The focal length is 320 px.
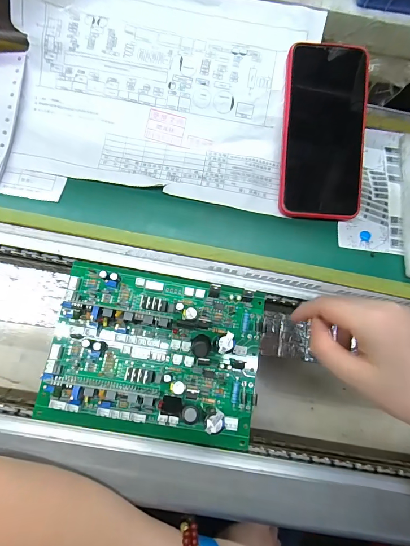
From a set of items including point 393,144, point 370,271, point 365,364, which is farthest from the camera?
point 393,144

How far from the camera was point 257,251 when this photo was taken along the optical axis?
11.71 inches

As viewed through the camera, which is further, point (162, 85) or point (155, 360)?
point (162, 85)

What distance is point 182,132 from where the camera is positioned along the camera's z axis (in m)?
0.316

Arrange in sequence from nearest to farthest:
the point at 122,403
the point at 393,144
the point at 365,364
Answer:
the point at 365,364 → the point at 122,403 → the point at 393,144

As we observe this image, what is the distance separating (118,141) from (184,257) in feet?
0.446

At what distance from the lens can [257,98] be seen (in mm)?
310

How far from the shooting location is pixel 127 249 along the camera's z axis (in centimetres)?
28.7

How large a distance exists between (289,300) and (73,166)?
0.241m

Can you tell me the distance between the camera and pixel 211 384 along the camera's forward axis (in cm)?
27.5

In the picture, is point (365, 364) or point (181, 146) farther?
point (181, 146)

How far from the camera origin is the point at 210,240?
0.297m

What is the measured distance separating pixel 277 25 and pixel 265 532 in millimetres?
482

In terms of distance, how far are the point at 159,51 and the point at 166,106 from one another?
5.2cm

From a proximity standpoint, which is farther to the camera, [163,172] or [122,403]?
[163,172]

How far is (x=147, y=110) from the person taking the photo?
313mm

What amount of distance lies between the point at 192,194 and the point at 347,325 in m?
0.177

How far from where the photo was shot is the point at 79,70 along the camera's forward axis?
30.5 centimetres

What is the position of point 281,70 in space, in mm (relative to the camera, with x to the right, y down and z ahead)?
(74, -198, 310)

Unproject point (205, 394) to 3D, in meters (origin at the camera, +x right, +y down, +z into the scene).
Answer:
(0.001, 0.104, 0.272)

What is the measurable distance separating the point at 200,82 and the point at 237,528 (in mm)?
411

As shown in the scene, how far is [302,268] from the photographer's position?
11.55 inches

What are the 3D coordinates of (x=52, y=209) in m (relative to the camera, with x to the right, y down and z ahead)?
(-0.137, -0.057, 0.286)
